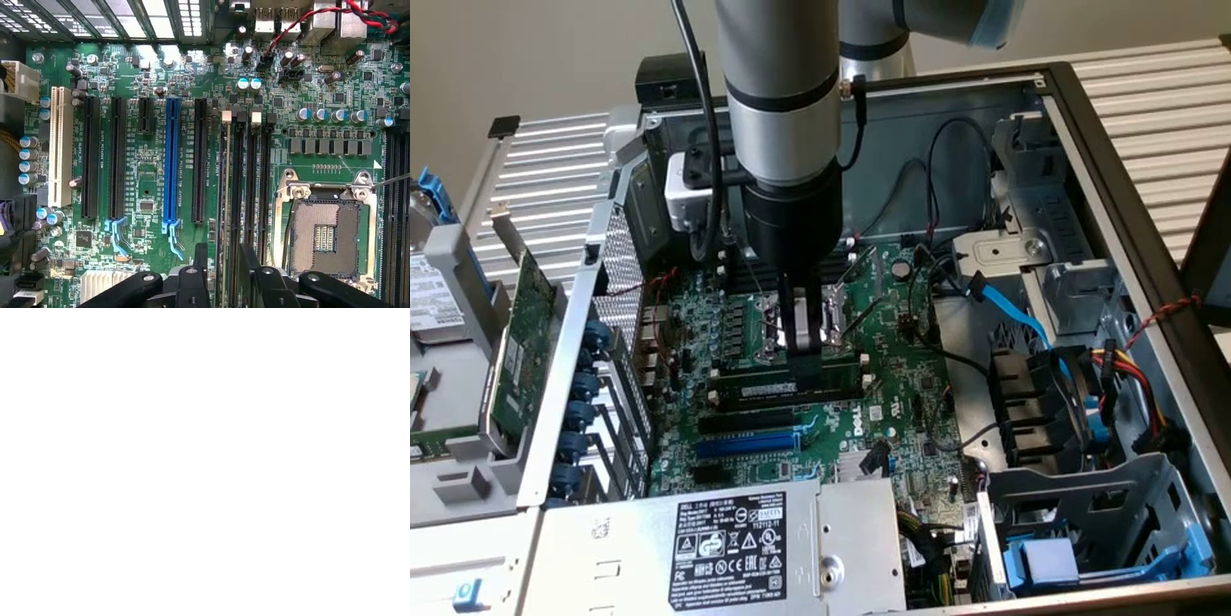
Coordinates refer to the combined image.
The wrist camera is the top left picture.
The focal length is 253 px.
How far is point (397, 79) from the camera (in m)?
0.19
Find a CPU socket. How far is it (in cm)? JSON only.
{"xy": [327, 234], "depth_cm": 18.8}
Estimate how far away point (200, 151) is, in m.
0.19
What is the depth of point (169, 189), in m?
0.19
